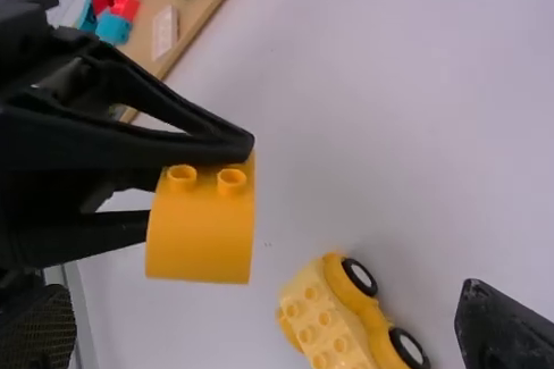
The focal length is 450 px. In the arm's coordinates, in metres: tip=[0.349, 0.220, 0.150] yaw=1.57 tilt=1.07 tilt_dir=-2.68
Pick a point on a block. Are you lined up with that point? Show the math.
Block: at (199, 240)
Spot straight below the gripper: (497, 334)
Error right in the image ~ -0.036 m
Error up in the image ~ 0.023 m
Image right, in the arm's axes = (cos(yaw), sin(yaw)) = (cos(1.57), sin(1.57)) = (0.001, 1.000)
Image up, in the arm's axes = (-sin(yaw), cos(yaw)) = (-1.000, 0.001)
Move = error right * image right + error up * image up = -0.036 * (0.001, 1.000) + 0.023 * (-1.000, 0.001) = (-0.023, -0.036) m
Target = tip + move = (0.349, 0.220) + (-0.023, -0.036) = (0.326, 0.184) m
Length of the move = sqrt((-0.023)**2 + (-0.036)**2) = 0.043 m
Lined up (within 0.02 m)? 0.043 >= 0.02, so no
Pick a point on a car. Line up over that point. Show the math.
Car: at (368, 365)
Spot straight below the gripper: (497, 334)
Error right in the image ~ -0.054 m
Error up in the image ~ -0.013 m
Image right, in the arm's axes = (cos(yaw), sin(yaw)) = (cos(1.57), sin(1.57)) = (0.001, 1.000)
Image up, in the arm's axes = (-sin(yaw), cos(yaw)) = (-1.000, 0.001)
Move = error right * image right + error up * image up = -0.054 * (0.001, 1.000) + (-0.013) * (-1.000, 0.001) = (0.013, -0.054) m
Target = tip + move = (0.349, 0.220) + (0.013, -0.054) = (0.362, 0.166) m
Length of the move = sqrt(0.013**2 + (-0.054)**2) = 0.056 m
Lined up before the move (within 0.02 m)? 0.056 >= 0.02, so no
